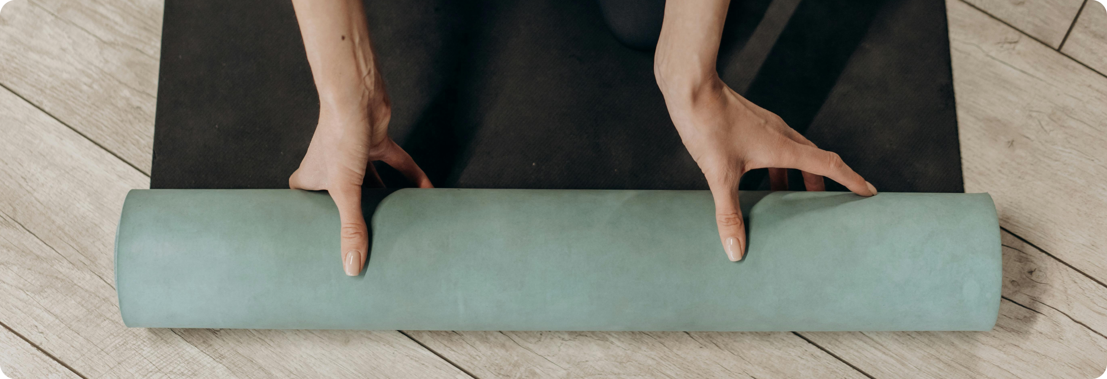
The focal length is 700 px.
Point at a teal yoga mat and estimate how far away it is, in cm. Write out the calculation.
Location: (560, 262)
Opposite edges: (115, 262), (999, 262)
Apparent size = 999 - 115 = 884 px
Real size ≈ 63.0 cm
Depth = focal length · real size / apparent size = 700 · 63.0 / 884 = 49.9 cm
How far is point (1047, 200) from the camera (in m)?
0.625
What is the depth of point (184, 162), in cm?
61.8
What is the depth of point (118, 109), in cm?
64.2
